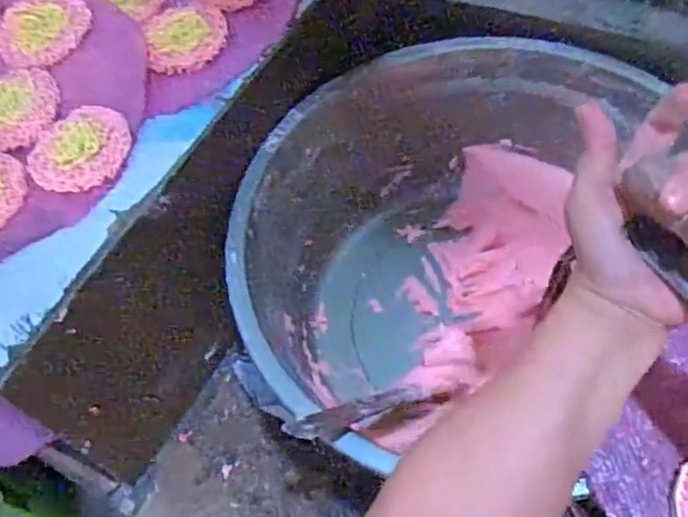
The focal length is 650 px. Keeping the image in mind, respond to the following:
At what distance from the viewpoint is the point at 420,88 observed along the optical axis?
663 mm

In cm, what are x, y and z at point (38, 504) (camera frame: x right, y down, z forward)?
(-57.9, 46.6, 122.4)

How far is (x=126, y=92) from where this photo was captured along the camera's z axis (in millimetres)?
518

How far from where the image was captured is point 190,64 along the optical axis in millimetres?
536

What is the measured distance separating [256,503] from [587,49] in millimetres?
521

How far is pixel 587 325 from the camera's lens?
342 millimetres

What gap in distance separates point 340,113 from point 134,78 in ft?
0.635

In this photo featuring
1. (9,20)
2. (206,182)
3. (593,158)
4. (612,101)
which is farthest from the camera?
(612,101)

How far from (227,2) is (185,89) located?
10.3 cm

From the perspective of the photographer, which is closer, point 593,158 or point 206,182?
point 593,158

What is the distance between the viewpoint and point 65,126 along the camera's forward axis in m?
0.503

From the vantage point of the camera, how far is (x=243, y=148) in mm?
543

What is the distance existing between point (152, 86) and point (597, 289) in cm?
37.0

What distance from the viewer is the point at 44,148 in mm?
494

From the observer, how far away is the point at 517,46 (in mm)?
641

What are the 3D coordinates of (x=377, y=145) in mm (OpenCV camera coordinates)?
(34, -115, 671)

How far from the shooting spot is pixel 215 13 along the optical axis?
563 millimetres

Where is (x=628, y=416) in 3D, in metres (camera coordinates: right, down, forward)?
(0.181, 0.101, 0.416)

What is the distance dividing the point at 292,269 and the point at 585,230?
30.4cm

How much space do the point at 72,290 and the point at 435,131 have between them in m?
0.407

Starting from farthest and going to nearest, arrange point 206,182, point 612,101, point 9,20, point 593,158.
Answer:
point 612,101 → point 9,20 → point 206,182 → point 593,158

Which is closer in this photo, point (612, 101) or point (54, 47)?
point (54, 47)
